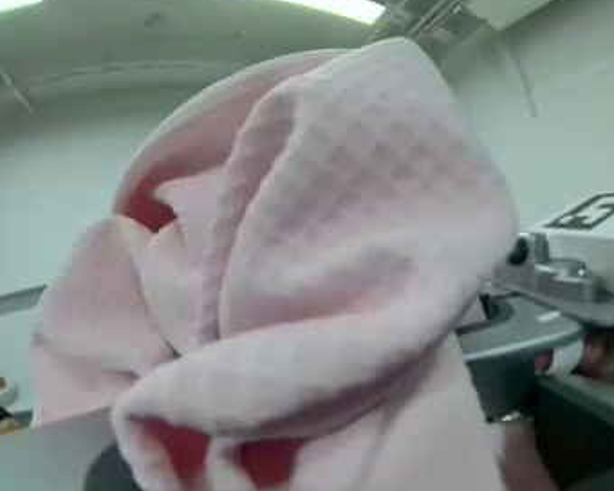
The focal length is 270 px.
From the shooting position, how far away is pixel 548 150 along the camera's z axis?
1.570m

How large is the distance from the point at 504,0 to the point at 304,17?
1689 mm

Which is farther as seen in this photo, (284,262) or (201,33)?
(201,33)

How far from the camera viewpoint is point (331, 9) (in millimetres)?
1520

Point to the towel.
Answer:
[318,271]

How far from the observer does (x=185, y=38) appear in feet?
6.921

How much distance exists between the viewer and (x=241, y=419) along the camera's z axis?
83 mm

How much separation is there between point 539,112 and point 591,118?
0.459 m

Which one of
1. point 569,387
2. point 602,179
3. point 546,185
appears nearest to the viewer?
point 569,387

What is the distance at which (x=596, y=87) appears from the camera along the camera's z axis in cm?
108.0

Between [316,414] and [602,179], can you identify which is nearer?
[316,414]

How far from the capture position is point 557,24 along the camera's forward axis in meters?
1.204

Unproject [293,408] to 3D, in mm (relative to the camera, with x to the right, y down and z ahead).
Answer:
(-6, 50, 78)

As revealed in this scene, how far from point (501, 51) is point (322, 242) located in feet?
9.770

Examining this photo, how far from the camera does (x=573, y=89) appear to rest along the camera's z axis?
1.256 m

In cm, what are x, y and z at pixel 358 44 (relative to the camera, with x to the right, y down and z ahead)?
(41.0, -212.3, 246.5)

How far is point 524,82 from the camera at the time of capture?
162.3 centimetres

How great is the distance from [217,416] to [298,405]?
0.030 m
